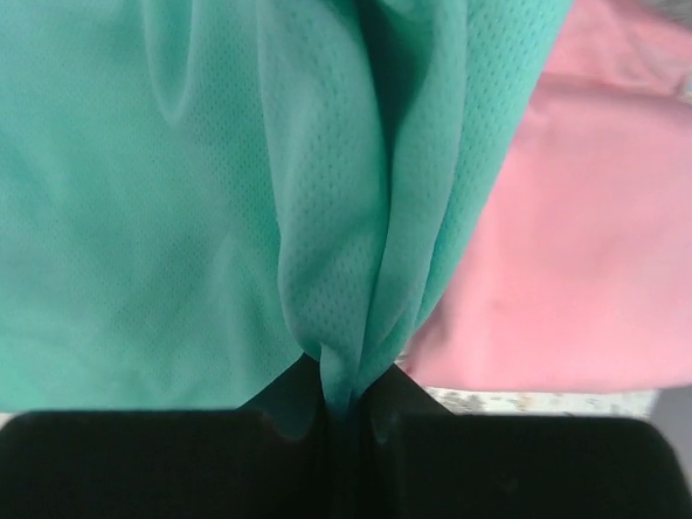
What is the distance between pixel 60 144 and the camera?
163 mm

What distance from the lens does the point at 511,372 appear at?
257 mm

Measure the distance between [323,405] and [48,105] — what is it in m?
0.15

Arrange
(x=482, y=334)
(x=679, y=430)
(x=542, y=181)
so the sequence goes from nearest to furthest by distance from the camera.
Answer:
(x=542, y=181), (x=482, y=334), (x=679, y=430)

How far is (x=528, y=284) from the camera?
0.24 m

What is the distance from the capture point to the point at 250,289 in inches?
6.28

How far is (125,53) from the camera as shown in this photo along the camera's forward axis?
0.507ft

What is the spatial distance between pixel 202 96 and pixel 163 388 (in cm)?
10.8

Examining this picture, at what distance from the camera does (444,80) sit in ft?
0.27

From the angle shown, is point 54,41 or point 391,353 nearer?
point 391,353

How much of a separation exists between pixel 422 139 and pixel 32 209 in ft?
0.49

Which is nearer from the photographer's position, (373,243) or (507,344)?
(373,243)

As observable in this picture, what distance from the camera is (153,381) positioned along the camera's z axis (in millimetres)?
175

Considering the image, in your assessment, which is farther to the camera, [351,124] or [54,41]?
[54,41]

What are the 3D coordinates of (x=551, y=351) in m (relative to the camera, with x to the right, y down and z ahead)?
(0.117, 0.052, 0.258)

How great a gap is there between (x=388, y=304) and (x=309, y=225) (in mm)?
22

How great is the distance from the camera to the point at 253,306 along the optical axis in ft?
0.53

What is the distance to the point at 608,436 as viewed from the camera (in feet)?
0.10

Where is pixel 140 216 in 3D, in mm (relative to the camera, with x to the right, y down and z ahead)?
(-73, -15, 165)

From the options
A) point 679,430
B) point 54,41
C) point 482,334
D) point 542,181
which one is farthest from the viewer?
point 679,430

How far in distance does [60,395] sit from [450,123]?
0.590 ft

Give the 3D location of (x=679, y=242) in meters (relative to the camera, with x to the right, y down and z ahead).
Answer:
(0.185, -0.009, 0.250)

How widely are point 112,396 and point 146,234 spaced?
67 mm
